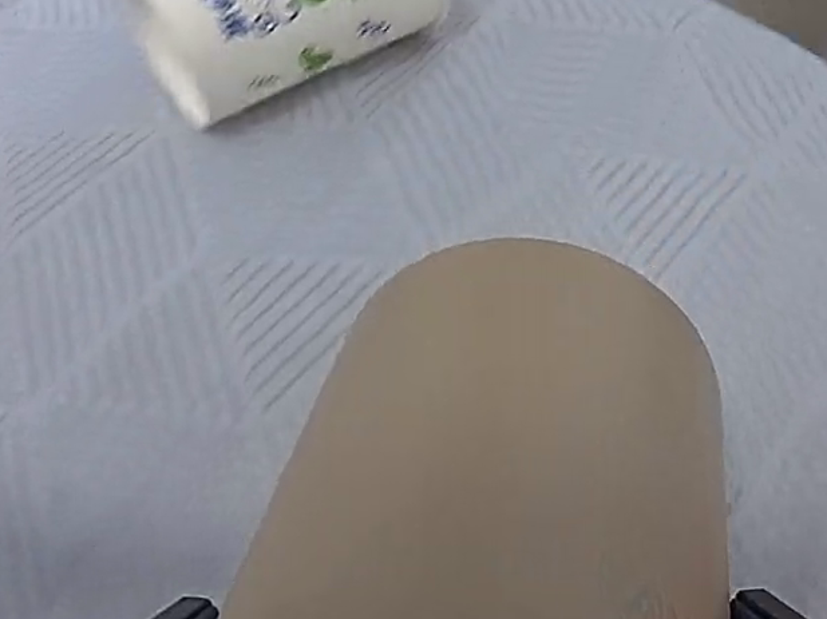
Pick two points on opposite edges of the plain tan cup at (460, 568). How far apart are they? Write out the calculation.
Physical size ≈ 6.3 cm
Edge pixels: (239, 568), (729, 569)
Size in the image = √((729 - 239)² + (569 - 568)²) = 490 px
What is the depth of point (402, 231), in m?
0.265
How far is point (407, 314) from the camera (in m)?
0.145
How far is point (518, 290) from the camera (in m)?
0.145
